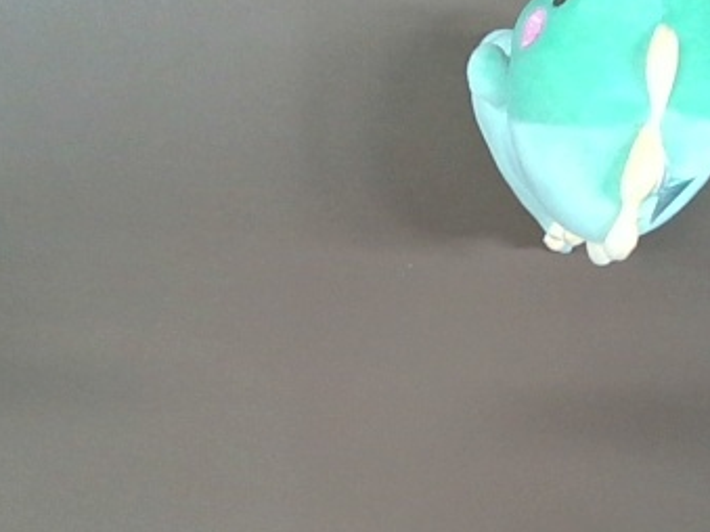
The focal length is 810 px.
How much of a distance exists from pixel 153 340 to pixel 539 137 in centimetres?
31.6

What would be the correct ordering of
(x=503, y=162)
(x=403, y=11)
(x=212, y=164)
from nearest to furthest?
(x=503, y=162) → (x=403, y=11) → (x=212, y=164)

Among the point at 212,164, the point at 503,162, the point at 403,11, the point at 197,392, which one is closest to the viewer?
the point at 503,162

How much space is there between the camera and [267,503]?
57.5 centimetres

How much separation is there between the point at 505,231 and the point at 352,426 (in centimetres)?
16.9

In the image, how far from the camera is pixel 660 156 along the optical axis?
0.314 metres

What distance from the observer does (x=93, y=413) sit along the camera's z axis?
1.869ft

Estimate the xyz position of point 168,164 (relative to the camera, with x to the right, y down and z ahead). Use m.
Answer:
(-0.114, -0.061, 0.525)

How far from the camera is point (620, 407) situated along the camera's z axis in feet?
1.750

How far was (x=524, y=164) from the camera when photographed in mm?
364

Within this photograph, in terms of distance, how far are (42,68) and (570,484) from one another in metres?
0.434

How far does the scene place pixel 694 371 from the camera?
0.523 metres

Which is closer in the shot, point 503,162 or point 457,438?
point 503,162

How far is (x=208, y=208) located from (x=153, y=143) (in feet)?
0.165

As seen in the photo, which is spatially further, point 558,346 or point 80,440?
point 80,440

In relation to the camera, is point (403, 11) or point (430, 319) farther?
point (430, 319)

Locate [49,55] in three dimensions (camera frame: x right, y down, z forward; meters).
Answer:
(-0.180, -0.124, 0.516)

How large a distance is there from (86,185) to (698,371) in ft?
1.362

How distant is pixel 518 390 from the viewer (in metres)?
0.537

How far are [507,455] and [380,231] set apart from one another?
180 mm

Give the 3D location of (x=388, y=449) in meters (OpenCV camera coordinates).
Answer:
(0.024, 0.128, 0.556)

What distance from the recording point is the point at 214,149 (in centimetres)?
52.0

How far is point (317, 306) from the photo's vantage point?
1.761 ft
